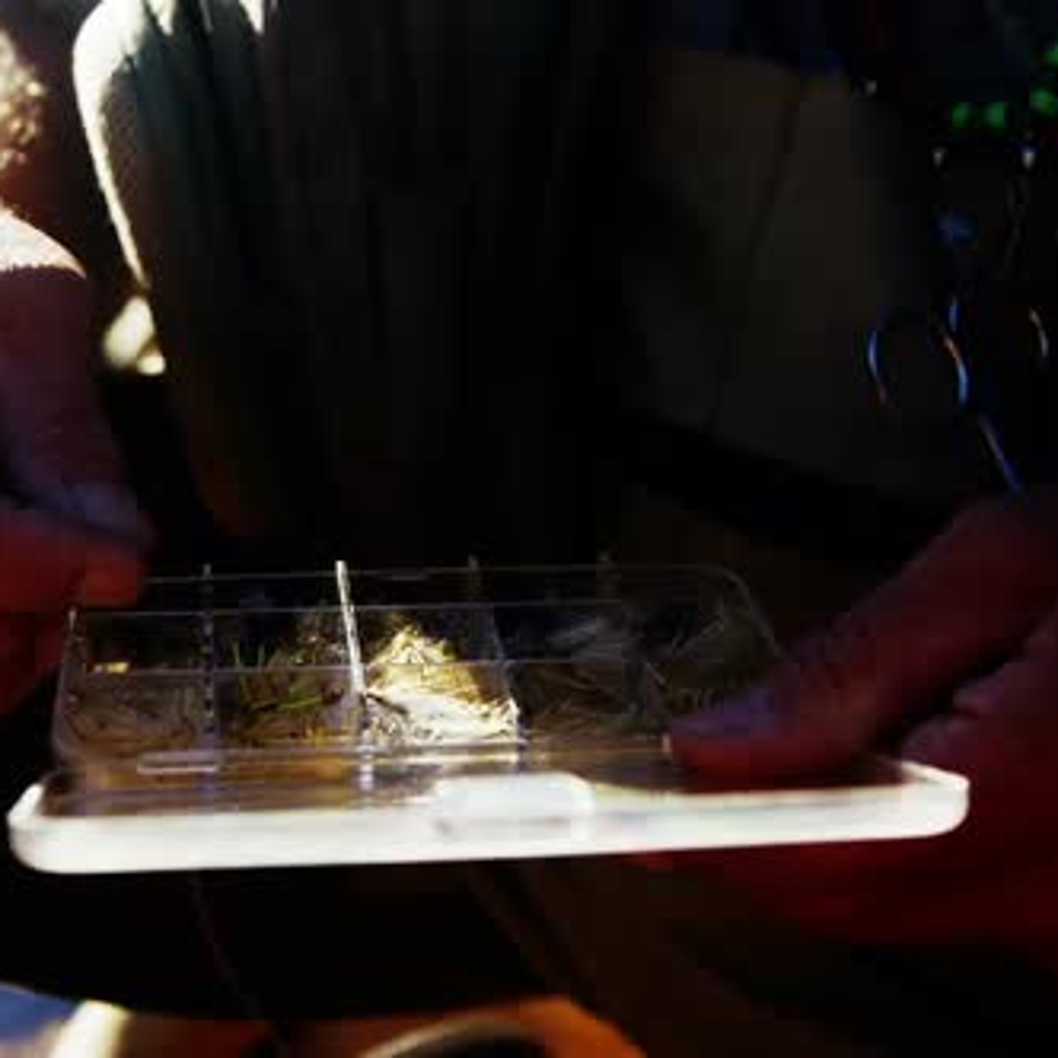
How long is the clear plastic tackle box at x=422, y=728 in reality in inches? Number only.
6.5
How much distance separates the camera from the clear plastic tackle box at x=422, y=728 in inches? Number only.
20.0
